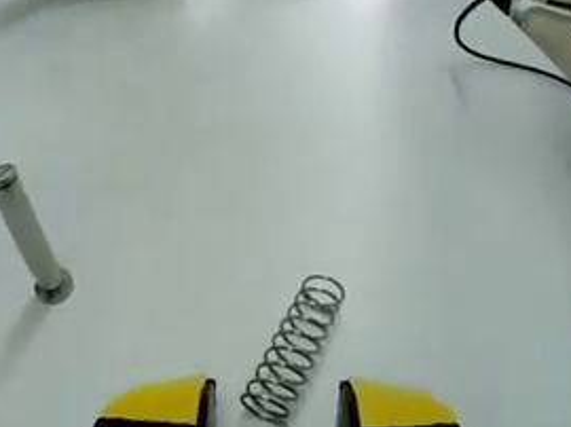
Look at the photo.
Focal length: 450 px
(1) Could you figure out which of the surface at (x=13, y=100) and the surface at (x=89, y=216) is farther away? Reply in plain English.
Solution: The surface at (x=13, y=100).
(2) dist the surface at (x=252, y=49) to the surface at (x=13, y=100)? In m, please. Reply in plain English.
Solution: 0.206 m
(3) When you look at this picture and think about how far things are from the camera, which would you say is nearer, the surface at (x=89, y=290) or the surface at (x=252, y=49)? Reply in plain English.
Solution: The surface at (x=89, y=290).
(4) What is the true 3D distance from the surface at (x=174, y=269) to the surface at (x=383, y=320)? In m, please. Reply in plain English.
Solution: About 0.082 m.
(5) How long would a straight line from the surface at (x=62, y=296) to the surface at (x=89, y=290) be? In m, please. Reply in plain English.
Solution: Best guess: 0.012 m.
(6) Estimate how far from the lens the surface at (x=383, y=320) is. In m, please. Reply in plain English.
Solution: I'd estimate 0.152 m.
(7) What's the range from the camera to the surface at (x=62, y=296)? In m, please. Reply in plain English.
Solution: That's 0.159 m.
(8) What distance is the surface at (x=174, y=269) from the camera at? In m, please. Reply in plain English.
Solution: Looks like 0.172 m.
